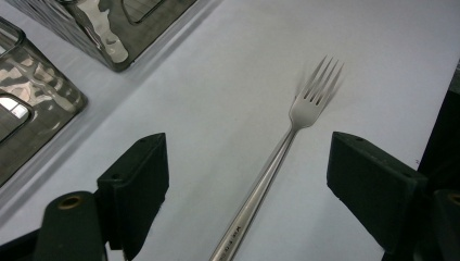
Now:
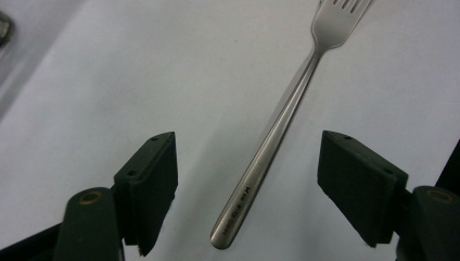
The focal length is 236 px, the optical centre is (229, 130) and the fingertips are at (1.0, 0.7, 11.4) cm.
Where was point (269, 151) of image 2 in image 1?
[256, 199]
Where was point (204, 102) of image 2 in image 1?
[210, 160]
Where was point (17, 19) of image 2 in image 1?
[91, 97]
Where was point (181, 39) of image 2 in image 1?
[197, 116]
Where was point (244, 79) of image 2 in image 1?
[240, 146]
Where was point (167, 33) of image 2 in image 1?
[188, 111]
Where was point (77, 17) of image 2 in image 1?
[130, 98]
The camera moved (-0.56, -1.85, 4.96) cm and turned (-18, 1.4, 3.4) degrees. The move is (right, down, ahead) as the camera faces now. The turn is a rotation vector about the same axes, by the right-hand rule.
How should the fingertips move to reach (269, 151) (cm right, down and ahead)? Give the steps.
Same point in image 1: (256, 199)
Lens distortion: small
Corrected for the turn = (256, 199) rotated by (18, -1.4, -3.4) degrees = (251, 121)
Disparity in y = 121 − 151 = -30 px
Pixels from centre = 121 − 130 = -9 px
Depth = (focal length × move down − pixels from centre × move ahead) ÷ disparity = (236 × (-1.85) − (-9) × 4.96) ÷ (-30) = (-436.6 − (-44.64)) ÷ (-30) = -391.96 ÷ (-30) = 13.1 cm
Right of the camera = (x − centre x) × depth ÷ focal length = (269 − 229) × 13.1 ÷ 236 = 2.2 cm
Down from the camera = (y − centre y) × depth ÷ focal length = (151 − 130) × 13.1 ÷ 236 = 1.2 cm
Offset = (right, down, depth) − fingertips = (2.2, 1.2, 13.1) − (1.0, 0.7, 11.4) = (1.2, 0.5, 1.7) cm
If I closed now, would that point be between the fingertips? no
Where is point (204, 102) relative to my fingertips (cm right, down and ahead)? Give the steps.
Same point in image 1: (210, 160)
Lens distortion: small
Corrected for the turn = (210, 160) rotated by (18, -1.4, -3.4) degrees = (204, 86)
Disparity in y = 86 − 102 = -16 px
Pixels from centre = 86 − 130 = -44 px
Depth = (focal length × move down − pixels from centre × move ahead) ÷ disparity = (236 × (-1.85) − (-44) × 4.96) ÷ (-16) = (-436.6 − (-218.24)) ÷ (-16) = -218.36 ÷ (-16) = 13.6 cm
Right of the camera = (x − centre x) × depth ÷ focal length = (204 − 229) × 13.6 ÷ 236 = -1.4 cm
Down from the camera = (y − centre y) × depth ÷ focal length = (102 − 130) × 13.6 ÷ 236 = -1.6 cm
Offset = (right, down, depth) − fingertips = (-1.4, -1.6, 13.6) − (1.0, 0.7, 11.4) = (-2.4, -2.3, 2.2) cm
If I closed now, would that point be between the fingertips? no
